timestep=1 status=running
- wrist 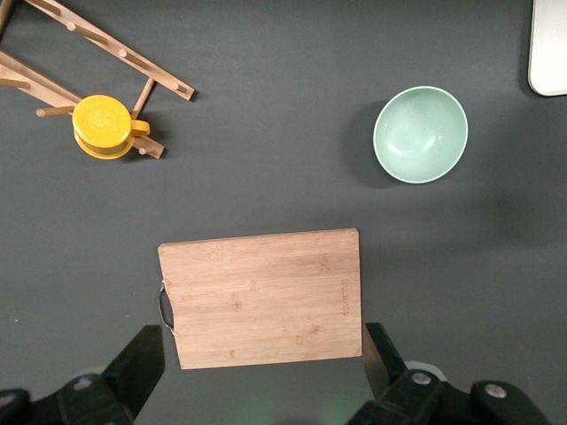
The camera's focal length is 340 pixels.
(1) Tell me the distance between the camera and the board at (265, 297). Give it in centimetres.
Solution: approximately 58.4 centimetres
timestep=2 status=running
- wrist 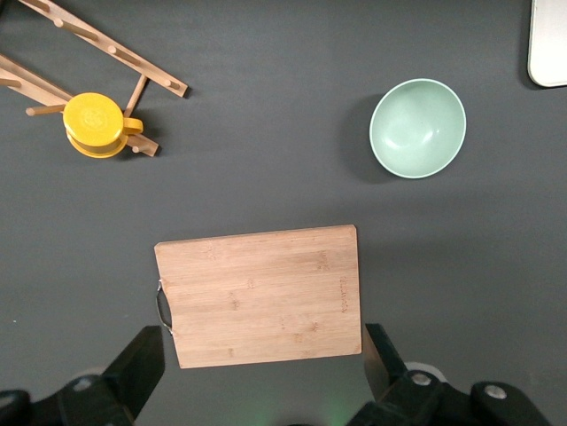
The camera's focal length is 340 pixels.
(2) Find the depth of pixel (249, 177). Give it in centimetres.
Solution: approximately 54.4 centimetres
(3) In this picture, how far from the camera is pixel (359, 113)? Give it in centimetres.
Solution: approximately 51.9 centimetres
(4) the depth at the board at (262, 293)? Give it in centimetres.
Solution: approximately 57.9 centimetres
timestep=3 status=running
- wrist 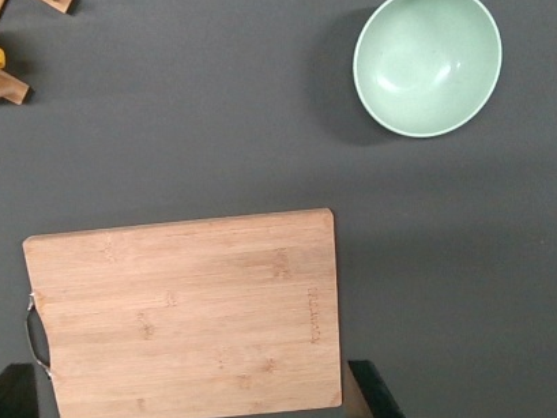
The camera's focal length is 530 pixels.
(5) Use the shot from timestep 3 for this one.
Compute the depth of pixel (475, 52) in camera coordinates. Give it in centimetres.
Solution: approximately 50.7 centimetres
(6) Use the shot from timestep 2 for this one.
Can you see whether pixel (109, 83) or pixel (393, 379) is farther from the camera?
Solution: pixel (109, 83)
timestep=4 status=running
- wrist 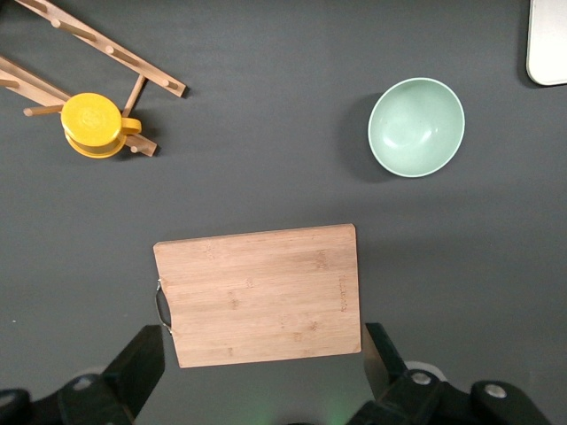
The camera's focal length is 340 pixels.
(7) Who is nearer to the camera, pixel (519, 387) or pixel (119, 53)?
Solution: pixel (119, 53)
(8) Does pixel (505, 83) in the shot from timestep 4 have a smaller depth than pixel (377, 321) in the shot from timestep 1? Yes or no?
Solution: yes
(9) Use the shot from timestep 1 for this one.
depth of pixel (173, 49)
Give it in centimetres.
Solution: approximately 50.1 centimetres
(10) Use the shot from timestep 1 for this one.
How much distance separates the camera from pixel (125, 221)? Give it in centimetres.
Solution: approximately 56.6 centimetres
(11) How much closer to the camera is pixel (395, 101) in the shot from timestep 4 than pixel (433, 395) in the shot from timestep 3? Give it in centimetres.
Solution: 15.1 centimetres
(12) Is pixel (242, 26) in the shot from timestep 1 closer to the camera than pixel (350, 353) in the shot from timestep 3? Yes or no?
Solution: yes
